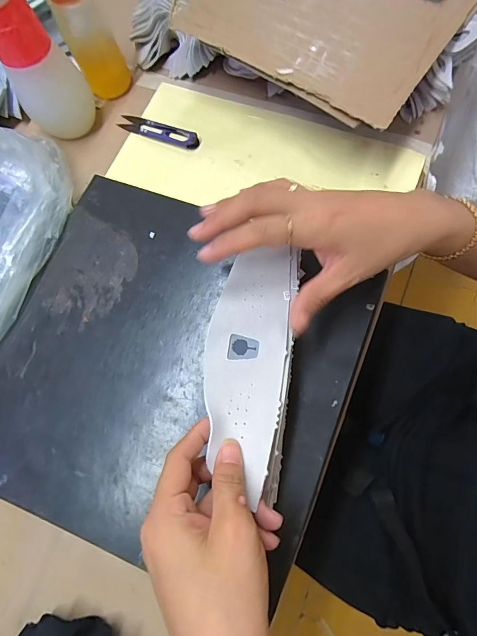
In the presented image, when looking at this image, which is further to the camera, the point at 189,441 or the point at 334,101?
the point at 334,101

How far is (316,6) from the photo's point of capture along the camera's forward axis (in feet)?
1.141

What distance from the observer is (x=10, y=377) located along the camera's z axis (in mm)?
320

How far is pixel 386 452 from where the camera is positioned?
449 millimetres

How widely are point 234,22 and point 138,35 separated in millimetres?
129

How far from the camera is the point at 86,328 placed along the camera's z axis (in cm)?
32.6

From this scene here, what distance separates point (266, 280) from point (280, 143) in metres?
0.193

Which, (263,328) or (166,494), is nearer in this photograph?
(166,494)

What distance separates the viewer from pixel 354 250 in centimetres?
23.6

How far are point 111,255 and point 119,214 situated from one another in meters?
0.045

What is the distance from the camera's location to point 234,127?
0.401m

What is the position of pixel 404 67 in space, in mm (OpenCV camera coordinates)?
(152, -230, 322)

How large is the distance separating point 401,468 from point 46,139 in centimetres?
54.5

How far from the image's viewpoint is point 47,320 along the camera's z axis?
1.087 ft

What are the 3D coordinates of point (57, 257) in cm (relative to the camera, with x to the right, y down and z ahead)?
(-17.3, -5.8, 34.7)

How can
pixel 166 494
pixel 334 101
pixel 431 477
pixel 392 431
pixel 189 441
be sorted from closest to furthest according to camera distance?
pixel 166 494 → pixel 189 441 → pixel 334 101 → pixel 431 477 → pixel 392 431

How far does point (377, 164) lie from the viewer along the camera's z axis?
365 mm

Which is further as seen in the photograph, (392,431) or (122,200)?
(392,431)

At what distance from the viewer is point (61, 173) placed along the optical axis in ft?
1.234

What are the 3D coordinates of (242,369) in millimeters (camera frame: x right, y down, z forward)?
(3, 37, 255)

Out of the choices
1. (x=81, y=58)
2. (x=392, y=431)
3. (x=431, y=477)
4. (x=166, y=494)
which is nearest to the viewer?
(x=166, y=494)

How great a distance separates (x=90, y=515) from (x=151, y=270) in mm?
209

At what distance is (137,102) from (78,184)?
0.124 m
